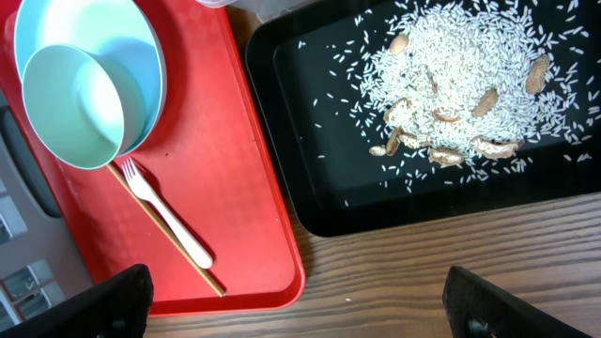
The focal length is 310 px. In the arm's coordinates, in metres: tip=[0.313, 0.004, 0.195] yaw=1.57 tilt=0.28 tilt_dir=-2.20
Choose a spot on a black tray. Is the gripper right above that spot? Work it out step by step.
Black tray: at (336, 178)
Going straight down, the gripper lands at: (347, 150)
Error right in the picture ≈ -0.009 m
Error up in the picture ≈ -0.028 m
Picture right, in the arm's axes = (cos(yaw), sin(yaw)) = (cos(1.57), sin(1.57)) = (0.001, 1.000)
Picture up, in the arm's axes = (-sin(yaw), cos(yaw)) = (-1.000, 0.001)
Move = error right * picture right + error up * picture up = -0.009 * (0.001, 1.000) + (-0.028) * (-1.000, 0.001) = (0.028, -0.009) m
Goal = tip + move = (0.313, 0.004) + (0.028, -0.009) = (0.341, -0.005) m
Distance to move = sqrt(0.028^2 + (-0.009)^2) = 0.029 m
Lined up (within 0.02 m)? 0.029 >= 0.02, so no
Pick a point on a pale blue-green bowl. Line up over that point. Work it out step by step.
Pale blue-green bowl: at (82, 98)
Going straight down, the gripper lands at: (347, 150)
Error right in the picture ≈ -0.296 m
Error up in the picture ≈ 0.045 m
Picture right, in the arm's axes = (cos(yaw), sin(yaw)) = (cos(1.57), sin(1.57)) = (0.001, 1.000)
Picture up, in the arm's axes = (-sin(yaw), cos(yaw)) = (-1.000, 0.001)
Move = error right * picture right + error up * picture up = -0.296 * (0.001, 1.000) + 0.045 * (-1.000, 0.001) = (-0.045, -0.296) m
Goal = tip + move = (0.313, 0.004) + (-0.045, -0.296) = (0.268, -0.292) m
Distance to move = sqrt((-0.045)^2 + (-0.296)^2) = 0.299 m
Already lined up (within 0.02 m)? 0.299 >= 0.02, so no
